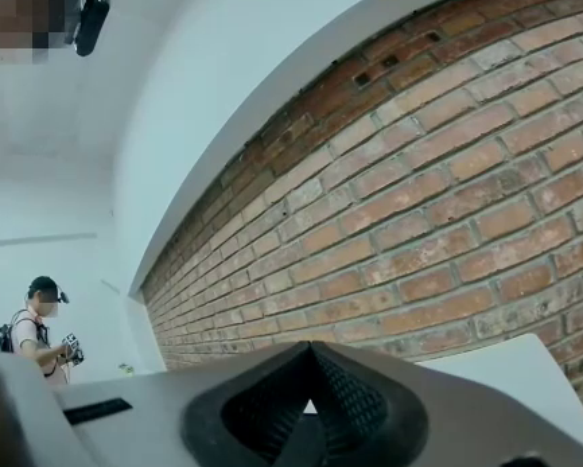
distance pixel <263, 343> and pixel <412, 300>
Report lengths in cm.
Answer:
49.7
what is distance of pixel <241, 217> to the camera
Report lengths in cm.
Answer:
66.3
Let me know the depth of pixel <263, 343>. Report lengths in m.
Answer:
0.625
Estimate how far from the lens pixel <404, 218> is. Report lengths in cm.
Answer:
35.2
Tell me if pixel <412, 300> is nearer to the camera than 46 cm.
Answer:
Yes.
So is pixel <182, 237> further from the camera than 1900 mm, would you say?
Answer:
No.
